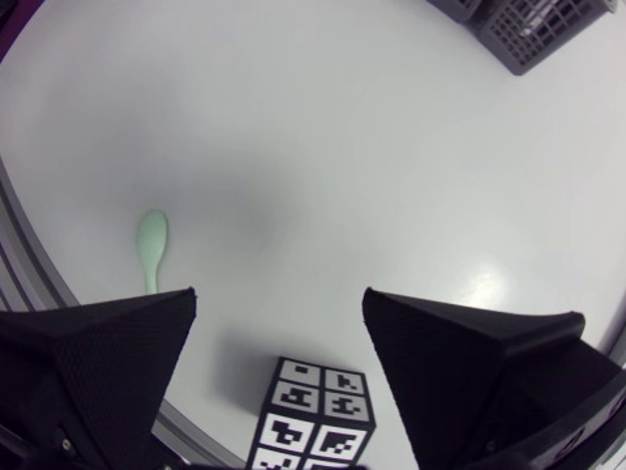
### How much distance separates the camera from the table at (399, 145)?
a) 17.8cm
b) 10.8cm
a

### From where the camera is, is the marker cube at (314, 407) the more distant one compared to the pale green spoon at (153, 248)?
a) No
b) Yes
a

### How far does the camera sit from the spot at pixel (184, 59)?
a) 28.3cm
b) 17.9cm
b

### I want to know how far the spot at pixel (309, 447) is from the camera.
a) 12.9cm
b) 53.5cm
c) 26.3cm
a

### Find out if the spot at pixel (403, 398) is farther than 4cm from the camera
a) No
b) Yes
b

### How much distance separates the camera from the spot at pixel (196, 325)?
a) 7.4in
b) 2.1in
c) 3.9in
a

